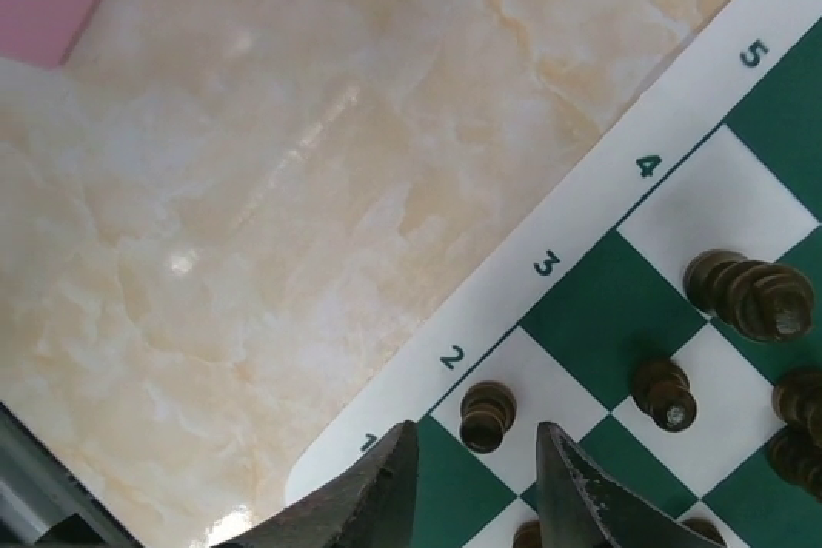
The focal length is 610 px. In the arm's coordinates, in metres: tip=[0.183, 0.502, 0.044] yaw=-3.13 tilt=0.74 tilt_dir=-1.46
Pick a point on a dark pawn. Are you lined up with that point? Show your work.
Dark pawn: pixel (488, 416)
Spot straight below the gripper: (478, 434)
Offset right in the image ≈ 0.002 m
Offset up in the image ≈ 0.004 m
Image right, in the arm's axes = (cos(yaw), sin(yaw)) = (cos(-3.13), sin(-3.13)) = (-1.000, -0.012)
Image up, in the arm's axes = (-sin(yaw), cos(yaw)) = (0.012, -1.000)
Move = offset right * image right + offset up * image up = 0.002 * (-1.000, -0.012) + 0.004 * (0.012, -1.000) = (-0.002, -0.004) m
Target = tip + move = (0.183, 0.502) + (-0.002, -0.004) = (0.181, 0.498) m
Length of the move = sqrt((-0.002)^2 + (-0.004)^2) = 0.004 m
Lined up (within 0.02 m)? 0.004 < 0.02, so yes
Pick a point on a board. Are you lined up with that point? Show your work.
Board: pixel (501, 311)
Spot straight below the gripper: (478, 434)
Offset right in the image ≈ 0.003 m
Offset up in the image ≈ 0.029 m
Image right, in the arm's axes = (cos(yaw), sin(yaw)) = (cos(-3.13), sin(-3.13)) = (-1.000, -0.012)
Image up, in the arm's axes = (-sin(yaw), cos(yaw)) = (0.012, -1.000)
Move = offset right * image right + offset up * image up = 0.003 * (-1.000, -0.012) + 0.029 * (0.012, -1.000) = (-0.003, -0.029) m
Target = tip + move = (0.183, 0.502) + (-0.003, -0.029) = (0.180, 0.473) m
Length of the move = sqrt((-0.003)^2 + (-0.029)^2) = 0.029 m
Lined up (within 0.02 m)? 0.029 >= 0.02, so no
